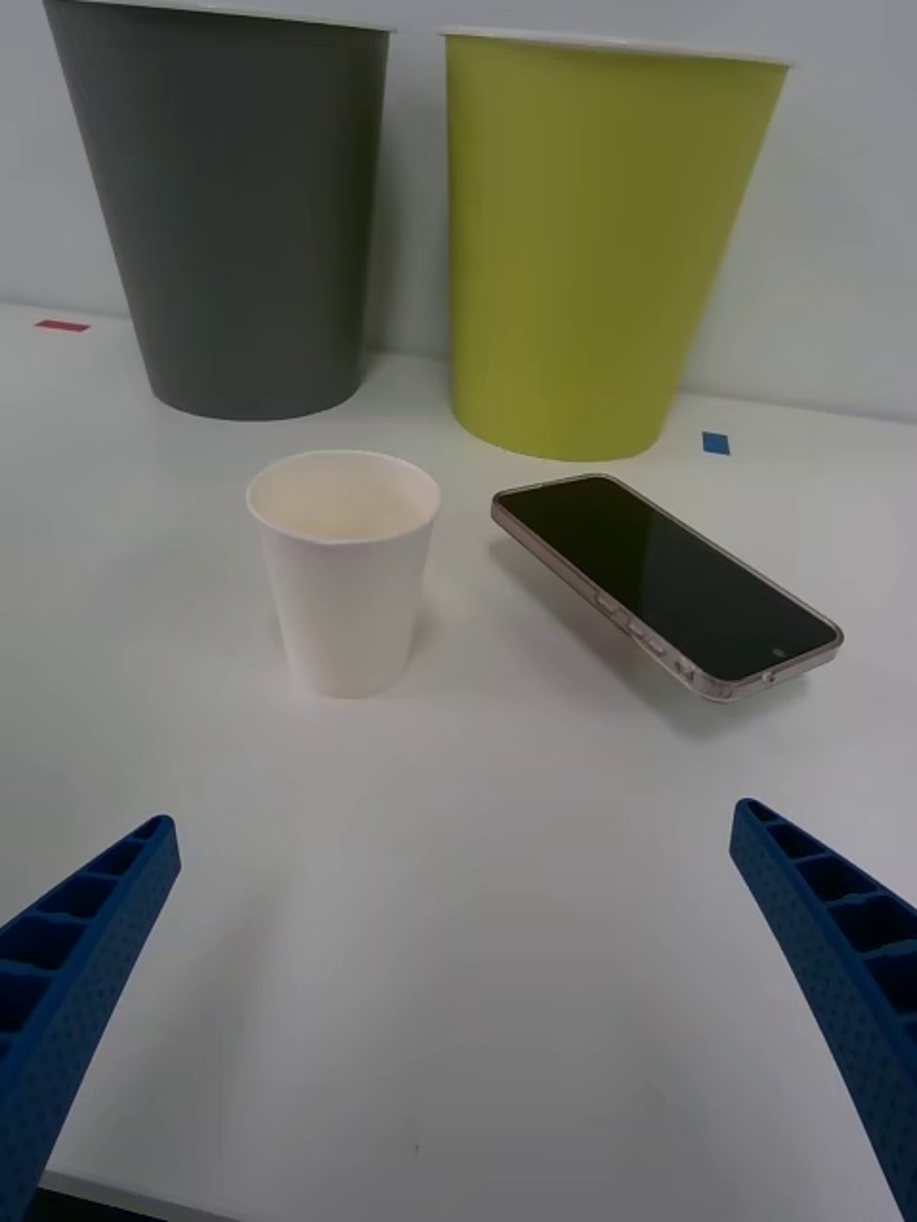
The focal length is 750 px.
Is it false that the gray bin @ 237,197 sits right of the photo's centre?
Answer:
Yes.
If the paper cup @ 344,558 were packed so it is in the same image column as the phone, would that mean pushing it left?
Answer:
No.
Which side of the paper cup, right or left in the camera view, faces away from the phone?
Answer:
Left.
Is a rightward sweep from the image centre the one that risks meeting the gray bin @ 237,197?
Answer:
No.
